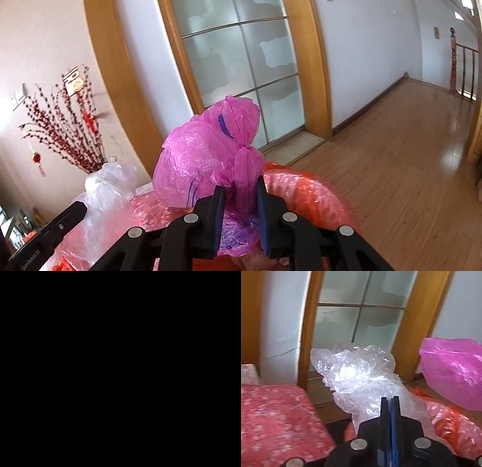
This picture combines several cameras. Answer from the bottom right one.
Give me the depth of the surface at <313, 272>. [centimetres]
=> 76 centimetres
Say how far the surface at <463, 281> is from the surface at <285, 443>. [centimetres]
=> 170 centimetres
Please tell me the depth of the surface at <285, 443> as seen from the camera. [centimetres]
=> 26 centimetres
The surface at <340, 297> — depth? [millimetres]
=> 1252 millimetres
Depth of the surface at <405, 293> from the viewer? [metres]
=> 1.54 metres
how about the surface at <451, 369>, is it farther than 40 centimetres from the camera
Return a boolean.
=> False
